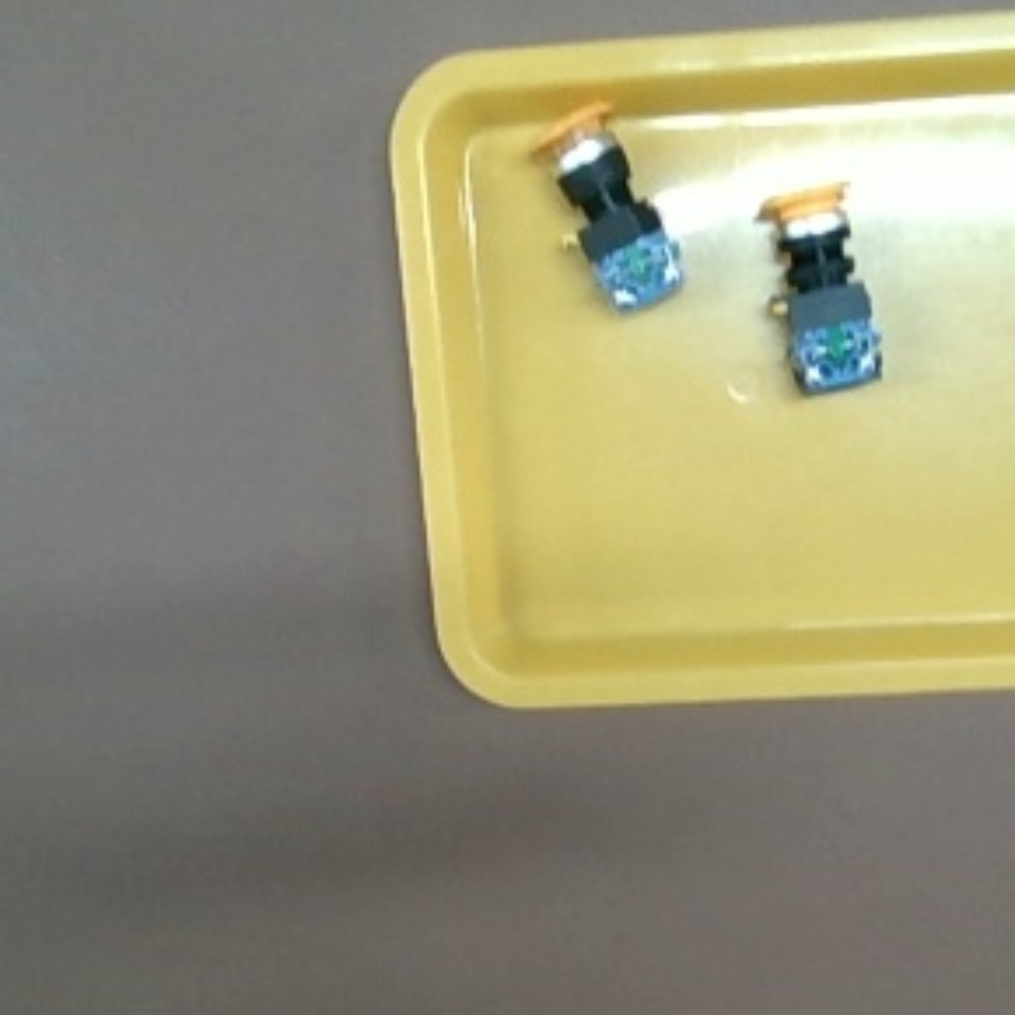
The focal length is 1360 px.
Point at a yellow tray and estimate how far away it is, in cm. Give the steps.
Position in the image: (656, 523)
Endpoints: (814, 30), (859, 690)
Size in the image = sqrt((859 - 814)^2 + (690 - 30)^2) = 662 px
Actual size: about 26.1 cm
Depth = focal length * actual size / size in the image = 1360 * 26.1 / 662 = 53.6 cm
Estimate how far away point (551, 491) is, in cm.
59.0
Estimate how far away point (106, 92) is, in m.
0.56
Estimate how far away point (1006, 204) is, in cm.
54.9
